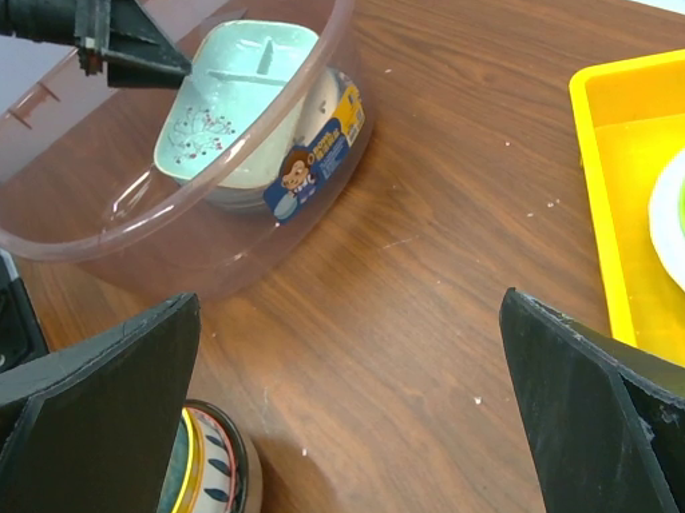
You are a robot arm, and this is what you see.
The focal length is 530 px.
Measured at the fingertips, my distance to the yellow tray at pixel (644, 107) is 40.9 cm.
